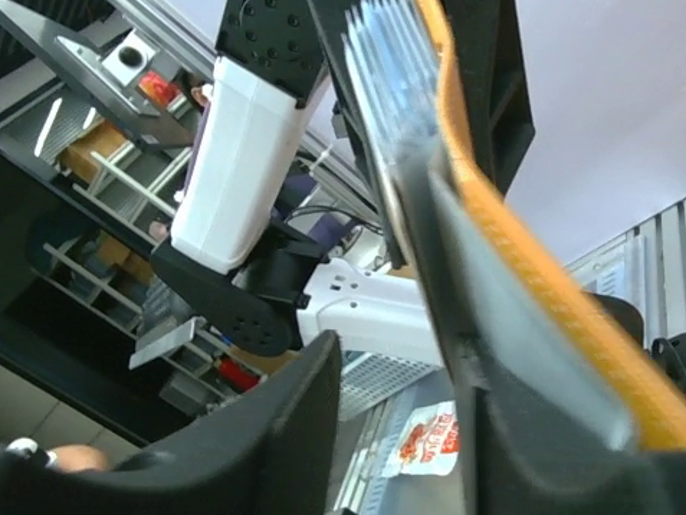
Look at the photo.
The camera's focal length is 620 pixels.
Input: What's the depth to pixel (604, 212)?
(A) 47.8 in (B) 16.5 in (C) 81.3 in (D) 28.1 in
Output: D
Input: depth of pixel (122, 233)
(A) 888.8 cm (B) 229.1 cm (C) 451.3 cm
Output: C
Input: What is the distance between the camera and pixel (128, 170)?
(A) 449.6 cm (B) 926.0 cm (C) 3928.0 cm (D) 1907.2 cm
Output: A
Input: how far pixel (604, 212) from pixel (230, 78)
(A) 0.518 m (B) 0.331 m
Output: A
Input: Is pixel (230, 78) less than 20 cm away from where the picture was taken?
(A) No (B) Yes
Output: A
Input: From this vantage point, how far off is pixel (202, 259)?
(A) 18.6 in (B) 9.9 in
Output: A
